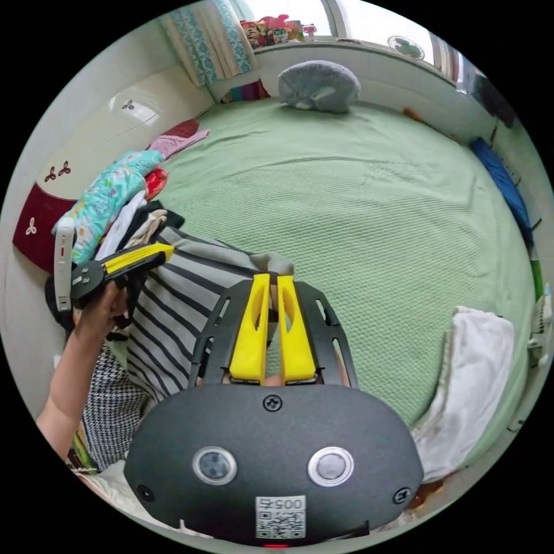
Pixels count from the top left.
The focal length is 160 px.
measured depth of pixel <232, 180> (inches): 13.8
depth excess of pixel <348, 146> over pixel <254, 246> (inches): 3.0
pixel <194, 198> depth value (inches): 14.1
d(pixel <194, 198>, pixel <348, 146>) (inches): 18.3
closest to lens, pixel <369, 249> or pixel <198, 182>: pixel <369, 249>
